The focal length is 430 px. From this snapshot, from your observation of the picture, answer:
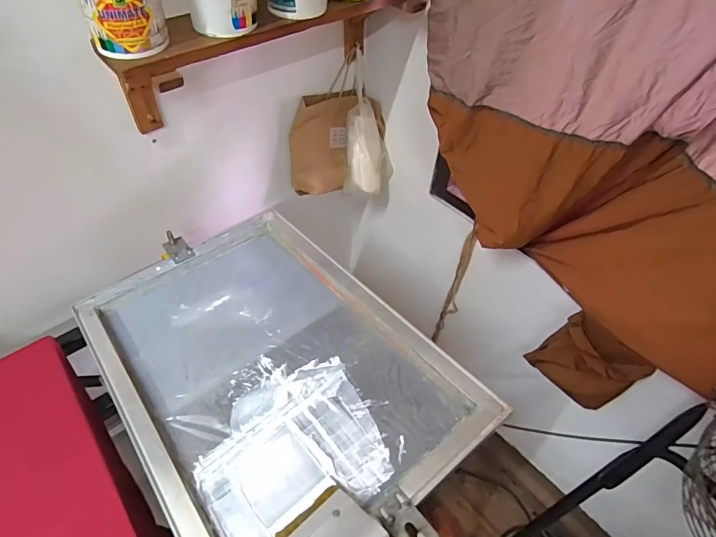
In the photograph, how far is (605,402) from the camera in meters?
1.06

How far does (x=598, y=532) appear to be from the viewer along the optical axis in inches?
53.27

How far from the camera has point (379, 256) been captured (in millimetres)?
1523

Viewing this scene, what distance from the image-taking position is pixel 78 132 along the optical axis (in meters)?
0.83

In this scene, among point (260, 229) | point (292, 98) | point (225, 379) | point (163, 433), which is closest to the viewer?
point (163, 433)

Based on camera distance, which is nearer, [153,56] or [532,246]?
[153,56]

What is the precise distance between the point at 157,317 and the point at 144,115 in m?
0.40

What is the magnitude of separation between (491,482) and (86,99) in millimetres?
1533

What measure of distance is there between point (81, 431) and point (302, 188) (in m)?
0.78

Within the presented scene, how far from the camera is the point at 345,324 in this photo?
0.79 m

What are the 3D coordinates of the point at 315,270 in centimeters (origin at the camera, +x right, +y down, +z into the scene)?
(-9.0, 0.5, 87.7)

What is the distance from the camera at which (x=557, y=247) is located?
0.91 meters

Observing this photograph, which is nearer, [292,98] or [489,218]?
[489,218]

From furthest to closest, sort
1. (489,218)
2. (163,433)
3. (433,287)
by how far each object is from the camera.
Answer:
(433,287) → (489,218) → (163,433)

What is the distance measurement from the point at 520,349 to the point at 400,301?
0.46m

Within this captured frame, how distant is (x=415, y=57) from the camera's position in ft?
3.41

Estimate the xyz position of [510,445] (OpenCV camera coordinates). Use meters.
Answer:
(0.518, 0.608, 1.508)

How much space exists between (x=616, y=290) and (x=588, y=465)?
747 millimetres

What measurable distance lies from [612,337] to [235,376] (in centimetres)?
78.5

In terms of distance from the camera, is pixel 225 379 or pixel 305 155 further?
pixel 305 155

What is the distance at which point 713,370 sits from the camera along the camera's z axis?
703 mm

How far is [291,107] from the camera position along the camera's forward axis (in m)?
1.11

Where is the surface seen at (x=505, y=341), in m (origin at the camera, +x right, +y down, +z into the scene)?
(0.411, 0.205, 1.241)
